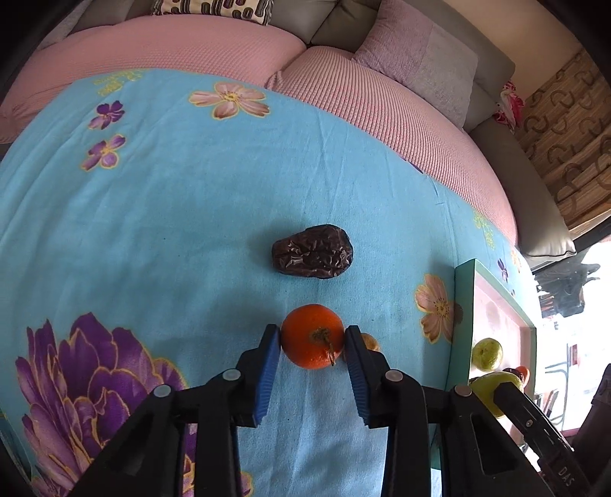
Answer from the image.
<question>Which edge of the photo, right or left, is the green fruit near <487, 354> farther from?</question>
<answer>left</answer>
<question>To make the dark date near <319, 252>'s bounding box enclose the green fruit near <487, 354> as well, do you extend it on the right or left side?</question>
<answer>right</answer>
